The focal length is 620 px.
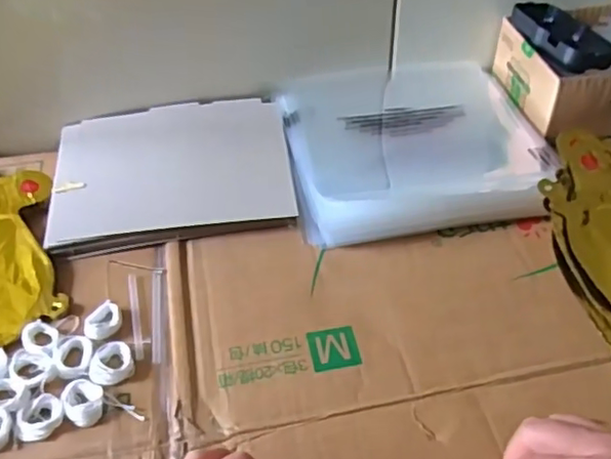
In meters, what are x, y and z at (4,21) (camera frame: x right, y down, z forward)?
(-0.296, -0.206, 0.613)

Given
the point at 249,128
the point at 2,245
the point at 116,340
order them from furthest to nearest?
1. the point at 249,128
2. the point at 2,245
3. the point at 116,340

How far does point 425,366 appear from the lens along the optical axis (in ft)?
1.388

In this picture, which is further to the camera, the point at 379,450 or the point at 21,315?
the point at 21,315

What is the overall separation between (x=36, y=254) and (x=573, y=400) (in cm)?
41.1

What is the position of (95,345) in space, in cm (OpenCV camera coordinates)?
(-14.8, 8.2, 43.9)

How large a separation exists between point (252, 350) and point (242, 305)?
0.042 metres

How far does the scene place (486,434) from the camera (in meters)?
0.387

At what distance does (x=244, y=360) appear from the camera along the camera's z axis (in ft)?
1.416

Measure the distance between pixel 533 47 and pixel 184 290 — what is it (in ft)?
1.273

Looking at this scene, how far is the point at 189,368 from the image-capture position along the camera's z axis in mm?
430

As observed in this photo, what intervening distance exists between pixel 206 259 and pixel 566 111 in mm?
345

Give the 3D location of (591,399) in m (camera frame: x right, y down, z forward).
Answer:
(0.184, 0.110, 0.402)

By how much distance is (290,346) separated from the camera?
17.28 inches

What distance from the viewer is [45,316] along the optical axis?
0.459 meters

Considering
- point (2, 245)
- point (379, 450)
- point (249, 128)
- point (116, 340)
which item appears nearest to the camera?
point (379, 450)

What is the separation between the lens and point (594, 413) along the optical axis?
39.4 centimetres

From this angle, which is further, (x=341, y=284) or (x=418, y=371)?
(x=341, y=284)

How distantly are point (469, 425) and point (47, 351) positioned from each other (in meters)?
0.289

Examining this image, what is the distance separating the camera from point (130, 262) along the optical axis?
50.2 cm

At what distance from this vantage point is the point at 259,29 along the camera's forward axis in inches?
30.96

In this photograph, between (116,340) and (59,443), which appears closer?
(59,443)

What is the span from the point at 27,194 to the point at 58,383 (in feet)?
0.669
